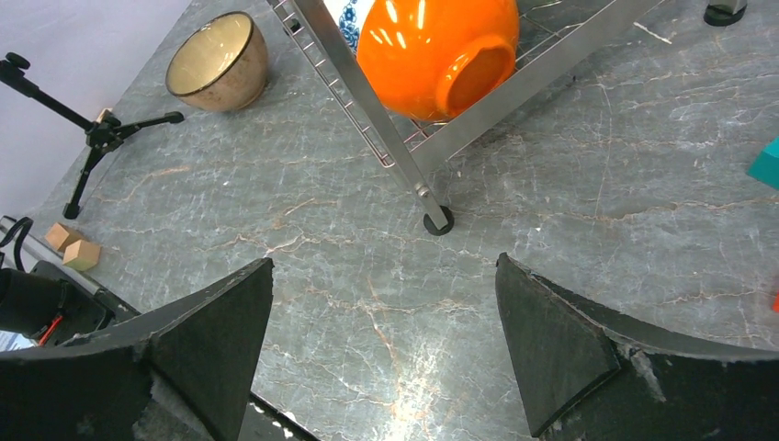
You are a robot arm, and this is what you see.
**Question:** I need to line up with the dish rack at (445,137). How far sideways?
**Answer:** 3.9 cm right, more or less.

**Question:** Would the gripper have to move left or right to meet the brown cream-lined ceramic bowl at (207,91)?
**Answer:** I'm going with left.

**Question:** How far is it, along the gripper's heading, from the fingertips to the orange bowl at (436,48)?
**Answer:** 14.0 cm from the fingertips.

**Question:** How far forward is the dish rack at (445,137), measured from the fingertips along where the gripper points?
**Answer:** It's 12.5 cm.

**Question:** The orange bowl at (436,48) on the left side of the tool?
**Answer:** No

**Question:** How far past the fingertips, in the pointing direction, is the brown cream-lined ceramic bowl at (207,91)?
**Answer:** Approximately 30.0 cm.

